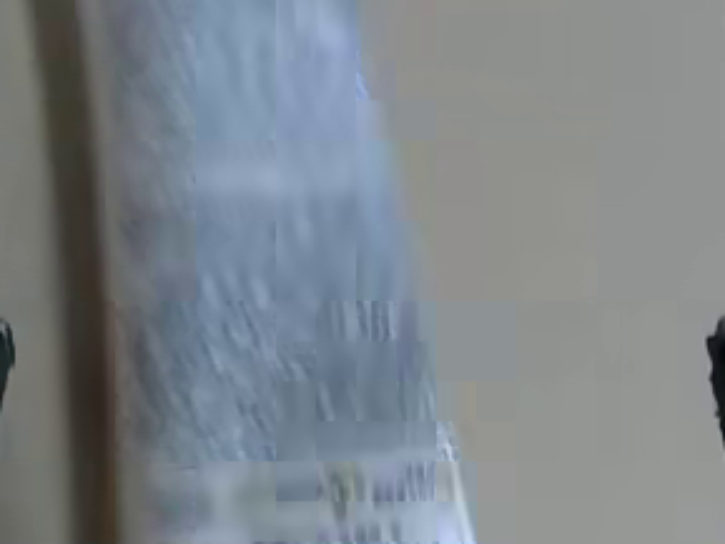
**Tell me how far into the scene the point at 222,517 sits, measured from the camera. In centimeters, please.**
12.3

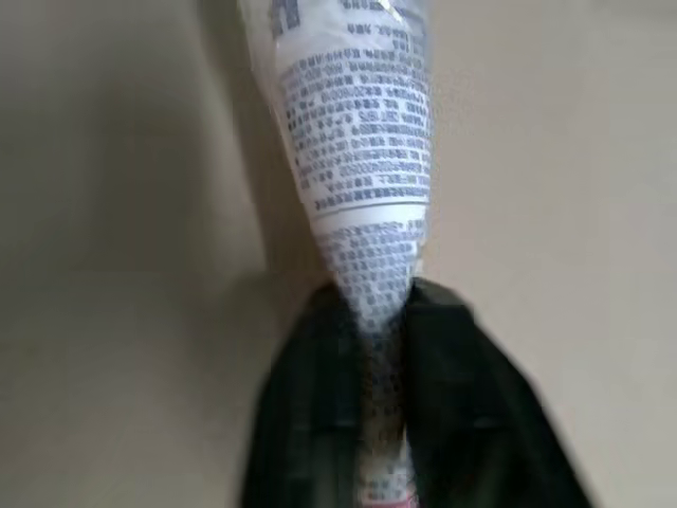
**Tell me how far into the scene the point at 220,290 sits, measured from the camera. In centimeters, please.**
9.9

